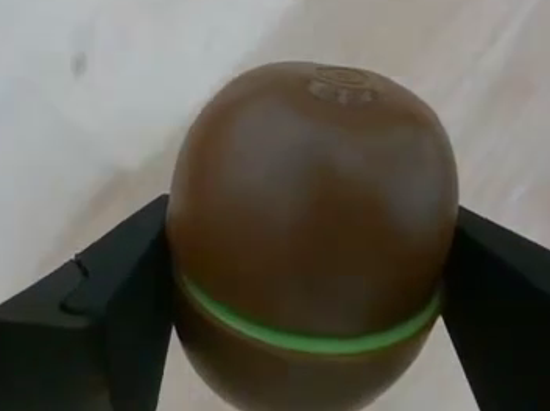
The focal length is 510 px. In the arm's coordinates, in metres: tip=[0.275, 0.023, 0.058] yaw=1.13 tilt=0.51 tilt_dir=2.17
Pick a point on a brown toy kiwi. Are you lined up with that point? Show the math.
Brown toy kiwi: at (313, 210)
Where the gripper would land: (313, 225)
Gap right in the picture ≈ -0.012 m
Gap up in the picture ≈ 0.005 m
Picture right, in the arm's axes = (cos(yaw), sin(yaw)) = (cos(1.13), sin(1.13)) = (0.427, 0.904)
Picture up, in the arm's axes = (-sin(yaw), cos(yaw)) = (-0.904, 0.427)
Move = gap right · picture right + gap up · picture up = -0.012 · (0.427, 0.904) + 0.005 · (-0.904, 0.427) = (-0.010, -0.009) m
Goal = tip + move = (0.275, 0.023) + (-0.010, -0.009) = (0.265, 0.014) m
Distance to move = √((-0.010)² + (-0.009)²) = 0.013 m
Lined up (within 0.02 m)? 0.013 < 0.02, so yes
